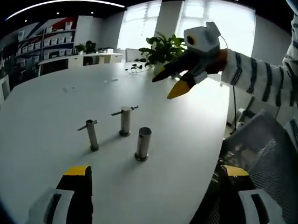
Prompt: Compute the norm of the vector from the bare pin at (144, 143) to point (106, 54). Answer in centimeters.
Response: 341 cm

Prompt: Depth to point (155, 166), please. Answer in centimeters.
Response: 19 cm

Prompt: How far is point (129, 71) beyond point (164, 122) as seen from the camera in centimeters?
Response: 52 cm

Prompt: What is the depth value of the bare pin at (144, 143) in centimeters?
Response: 18 cm

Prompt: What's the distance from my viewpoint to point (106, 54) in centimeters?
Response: 287 cm

